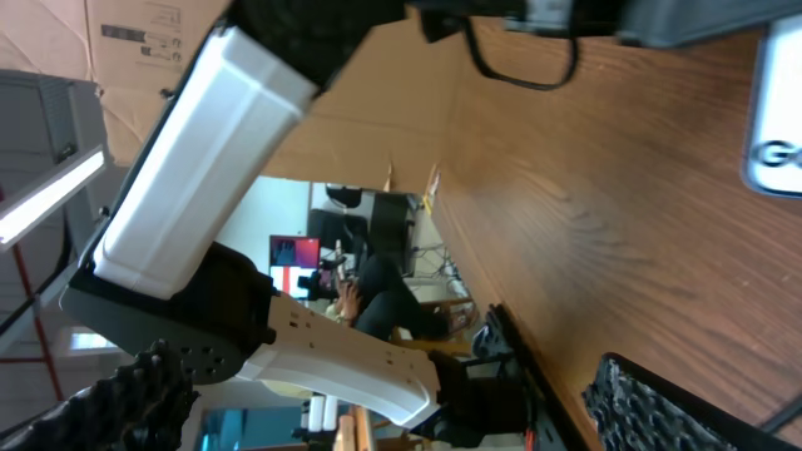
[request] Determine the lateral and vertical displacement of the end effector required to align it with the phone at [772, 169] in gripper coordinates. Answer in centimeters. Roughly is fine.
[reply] Move 12 centimeters right and 3 centimeters up.
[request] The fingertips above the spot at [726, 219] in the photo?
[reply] No.
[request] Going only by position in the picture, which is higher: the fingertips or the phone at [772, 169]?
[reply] The phone at [772, 169] is higher in the picture.
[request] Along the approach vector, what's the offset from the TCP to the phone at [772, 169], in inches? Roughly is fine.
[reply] I'd say 2 inches.
